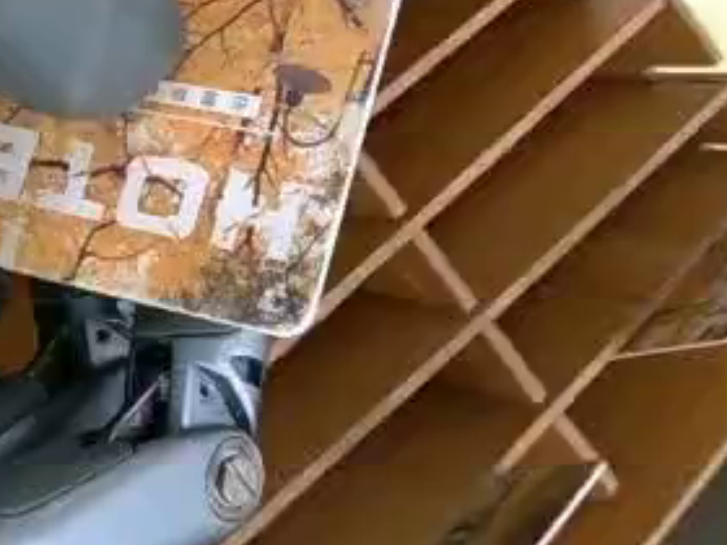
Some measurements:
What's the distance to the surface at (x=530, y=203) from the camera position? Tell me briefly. I'd estimate 11.2 inches.
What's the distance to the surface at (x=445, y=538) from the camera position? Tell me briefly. I'd estimate 9.5 inches.
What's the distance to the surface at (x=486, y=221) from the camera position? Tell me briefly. I'd estimate 11.1 inches.
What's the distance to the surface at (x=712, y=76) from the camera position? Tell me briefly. I'd estimate 12.0 inches.
